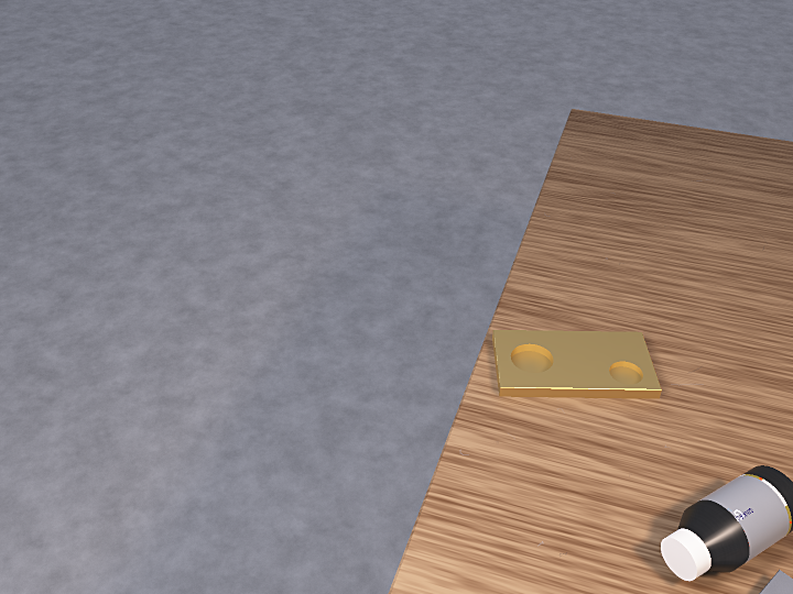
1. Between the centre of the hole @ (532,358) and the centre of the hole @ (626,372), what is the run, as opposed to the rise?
8 cm
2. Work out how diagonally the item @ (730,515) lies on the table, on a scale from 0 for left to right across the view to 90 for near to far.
32°
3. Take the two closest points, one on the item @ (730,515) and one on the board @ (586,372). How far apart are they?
10 cm
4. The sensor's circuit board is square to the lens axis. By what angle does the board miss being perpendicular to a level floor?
39°
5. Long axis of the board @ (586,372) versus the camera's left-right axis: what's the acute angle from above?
1°
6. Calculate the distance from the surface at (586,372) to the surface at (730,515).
18 cm
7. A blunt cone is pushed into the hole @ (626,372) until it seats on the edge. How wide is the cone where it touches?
3 cm
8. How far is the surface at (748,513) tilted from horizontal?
18°
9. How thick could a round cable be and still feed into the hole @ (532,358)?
4 cm
